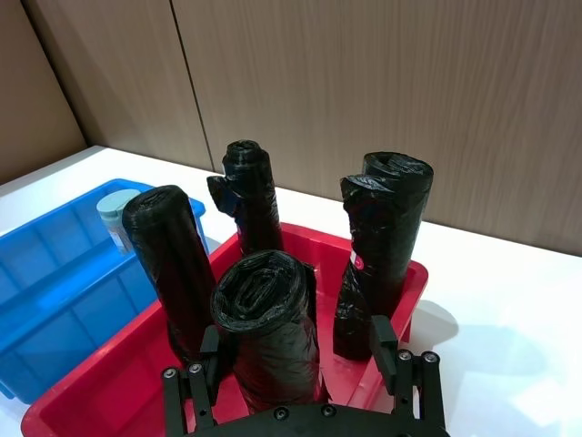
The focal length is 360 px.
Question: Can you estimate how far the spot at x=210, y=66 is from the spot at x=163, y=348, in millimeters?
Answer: About 398 mm

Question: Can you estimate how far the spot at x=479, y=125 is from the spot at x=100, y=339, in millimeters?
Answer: About 424 mm

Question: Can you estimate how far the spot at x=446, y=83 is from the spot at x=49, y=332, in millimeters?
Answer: About 426 mm

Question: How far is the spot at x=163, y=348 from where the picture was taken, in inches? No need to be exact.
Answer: About 11 in

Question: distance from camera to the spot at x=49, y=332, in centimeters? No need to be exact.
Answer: About 29 cm

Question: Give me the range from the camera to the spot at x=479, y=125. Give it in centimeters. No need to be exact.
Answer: About 36 cm

